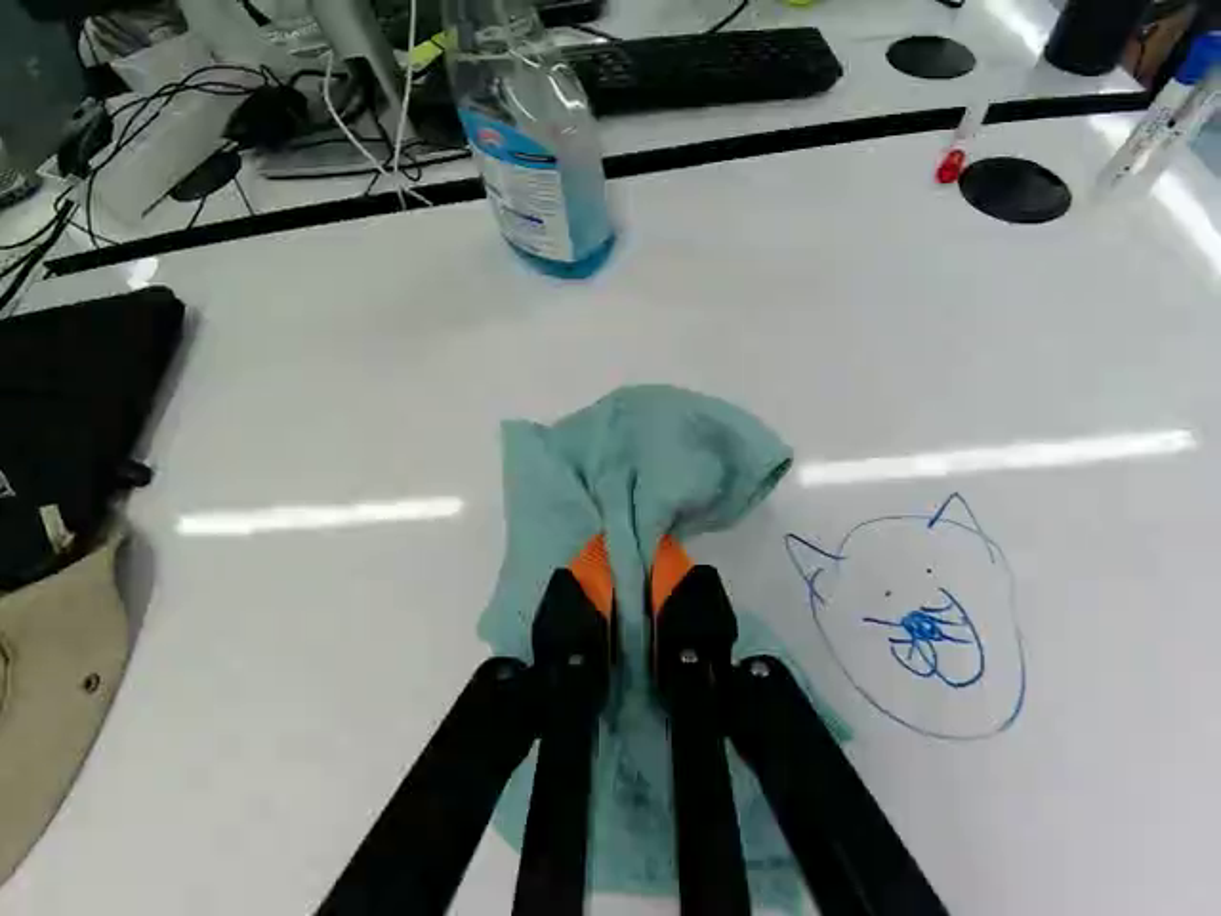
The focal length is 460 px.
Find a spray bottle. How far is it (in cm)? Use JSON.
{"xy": [544, 161], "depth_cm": 30.7}
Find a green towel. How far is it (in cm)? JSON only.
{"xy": [659, 449], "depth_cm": 19.3}
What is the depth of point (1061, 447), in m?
0.285
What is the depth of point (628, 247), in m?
0.403
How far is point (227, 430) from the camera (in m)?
0.354
